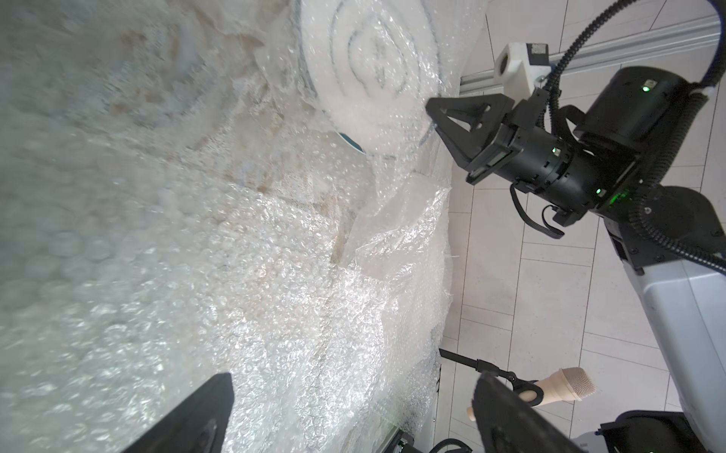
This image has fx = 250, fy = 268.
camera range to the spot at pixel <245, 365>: 188 millimetres
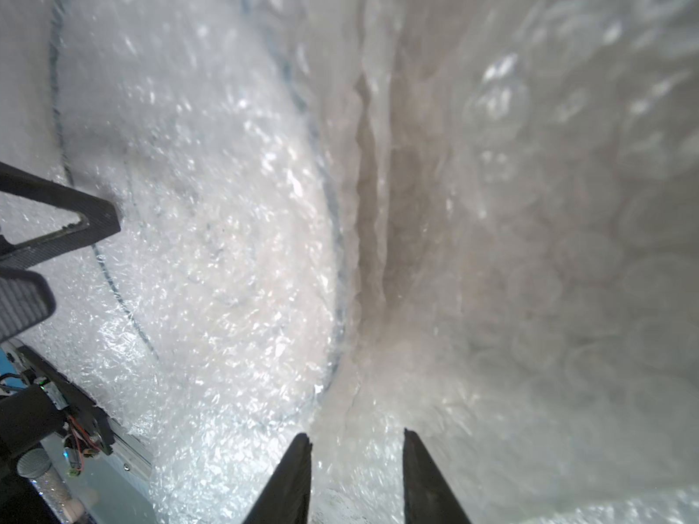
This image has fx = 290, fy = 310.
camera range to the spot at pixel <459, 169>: 82 millimetres
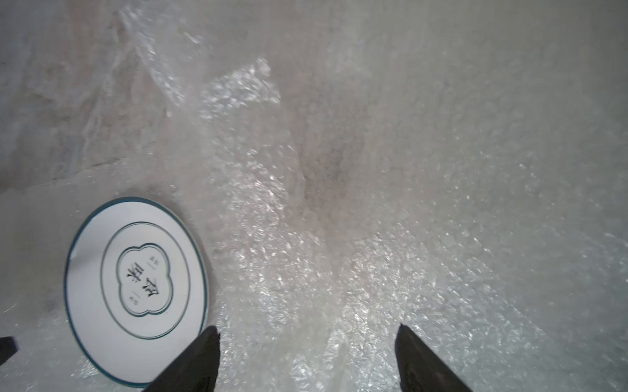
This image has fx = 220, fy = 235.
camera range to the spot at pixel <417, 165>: 187 millimetres
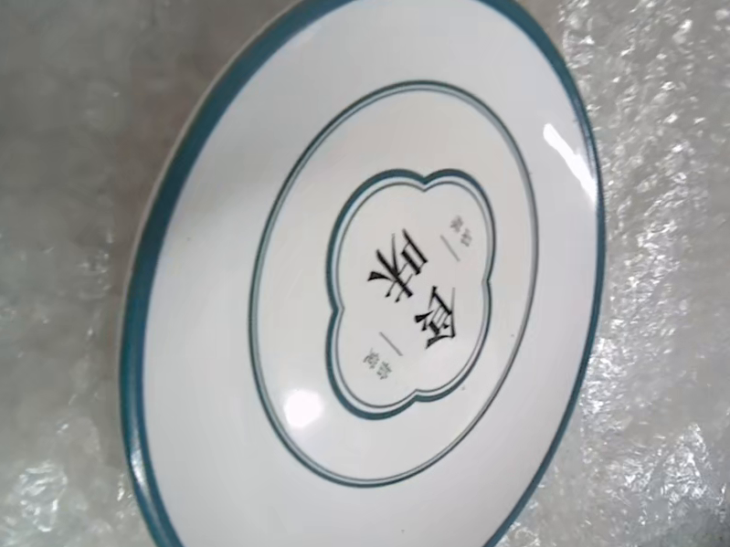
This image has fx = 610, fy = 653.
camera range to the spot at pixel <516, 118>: 197 millimetres
